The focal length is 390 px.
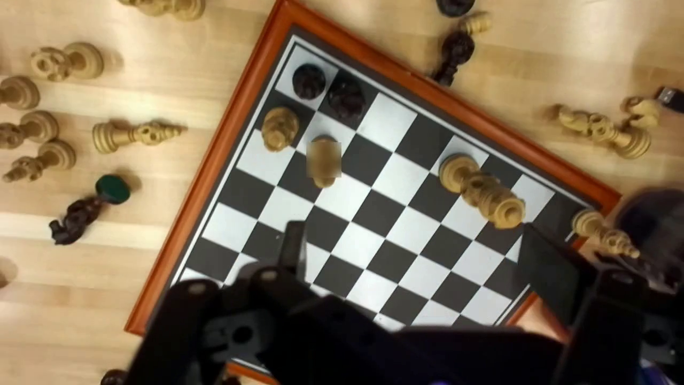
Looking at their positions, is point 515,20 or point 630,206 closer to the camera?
point 515,20

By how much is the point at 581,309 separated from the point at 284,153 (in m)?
0.29

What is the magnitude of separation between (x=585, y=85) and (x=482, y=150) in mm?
114

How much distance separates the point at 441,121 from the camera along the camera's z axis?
13.71 inches

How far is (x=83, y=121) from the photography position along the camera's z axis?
13.94 inches

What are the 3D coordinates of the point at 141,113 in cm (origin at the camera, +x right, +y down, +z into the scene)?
(-18.1, -7.2, 35.3)

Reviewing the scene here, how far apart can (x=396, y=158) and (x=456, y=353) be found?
0.28 metres

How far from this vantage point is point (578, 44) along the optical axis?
0.35m

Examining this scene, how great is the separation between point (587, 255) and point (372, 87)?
297 millimetres

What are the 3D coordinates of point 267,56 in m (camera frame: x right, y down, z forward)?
(-0.062, -0.114, 0.326)

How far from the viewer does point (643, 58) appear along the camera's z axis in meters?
0.36

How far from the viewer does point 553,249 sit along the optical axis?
0.449 ft

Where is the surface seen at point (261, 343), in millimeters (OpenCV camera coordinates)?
(-24, 44, 115)

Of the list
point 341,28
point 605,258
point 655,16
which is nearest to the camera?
point 341,28

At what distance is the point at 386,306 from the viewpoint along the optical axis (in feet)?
1.35

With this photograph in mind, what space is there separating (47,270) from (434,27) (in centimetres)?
44.7

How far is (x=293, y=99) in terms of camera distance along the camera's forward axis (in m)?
0.34

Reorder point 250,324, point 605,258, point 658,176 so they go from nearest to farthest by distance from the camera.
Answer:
point 250,324 < point 658,176 < point 605,258

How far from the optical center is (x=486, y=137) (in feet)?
1.17

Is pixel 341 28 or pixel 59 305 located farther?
pixel 59 305

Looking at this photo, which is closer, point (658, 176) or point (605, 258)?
point (658, 176)

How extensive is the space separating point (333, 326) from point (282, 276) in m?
0.03

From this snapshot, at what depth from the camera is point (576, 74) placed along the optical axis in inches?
14.14
